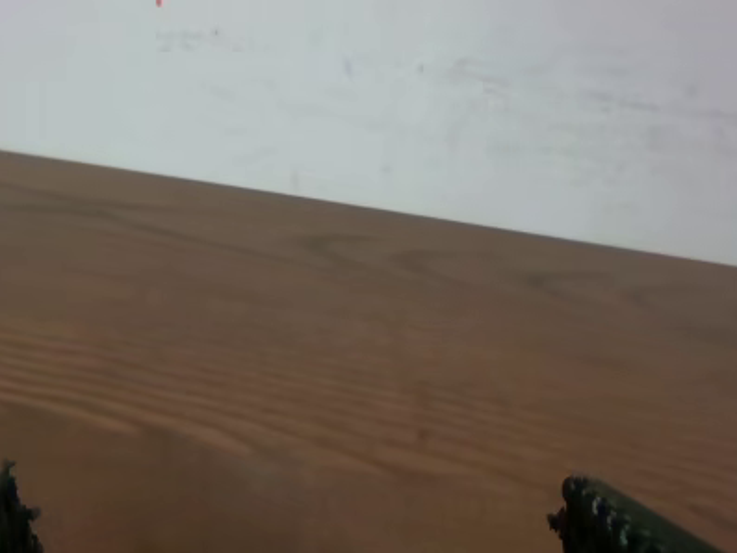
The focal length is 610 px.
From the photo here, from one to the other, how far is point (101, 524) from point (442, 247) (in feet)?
1.29

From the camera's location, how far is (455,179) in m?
0.62

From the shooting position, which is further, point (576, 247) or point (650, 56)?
point (576, 247)

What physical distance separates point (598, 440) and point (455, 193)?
31.7 cm

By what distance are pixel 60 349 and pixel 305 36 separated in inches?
14.19

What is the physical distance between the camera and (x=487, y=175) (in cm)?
61.9

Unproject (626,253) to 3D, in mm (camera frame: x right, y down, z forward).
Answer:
(260, -23, 640)

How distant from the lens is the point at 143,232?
501 mm

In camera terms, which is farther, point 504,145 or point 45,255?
point 504,145

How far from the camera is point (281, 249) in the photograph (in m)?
0.52

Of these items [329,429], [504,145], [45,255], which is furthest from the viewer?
[504,145]

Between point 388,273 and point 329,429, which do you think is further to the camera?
point 388,273

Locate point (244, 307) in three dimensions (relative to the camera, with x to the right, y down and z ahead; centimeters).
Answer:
(-9.1, 2.2, 43.2)

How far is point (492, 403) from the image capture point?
38.8 centimetres

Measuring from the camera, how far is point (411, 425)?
1.170 feet

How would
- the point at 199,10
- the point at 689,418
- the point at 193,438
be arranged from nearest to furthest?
the point at 193,438
the point at 689,418
the point at 199,10

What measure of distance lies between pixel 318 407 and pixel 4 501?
279mm

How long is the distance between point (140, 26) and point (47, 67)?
0.356 feet

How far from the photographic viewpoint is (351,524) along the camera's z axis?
0.945ft

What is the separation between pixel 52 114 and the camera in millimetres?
597

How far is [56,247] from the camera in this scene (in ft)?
1.49

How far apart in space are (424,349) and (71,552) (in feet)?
0.84

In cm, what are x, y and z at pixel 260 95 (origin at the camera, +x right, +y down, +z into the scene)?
(-10.6, -17.6, 58.5)
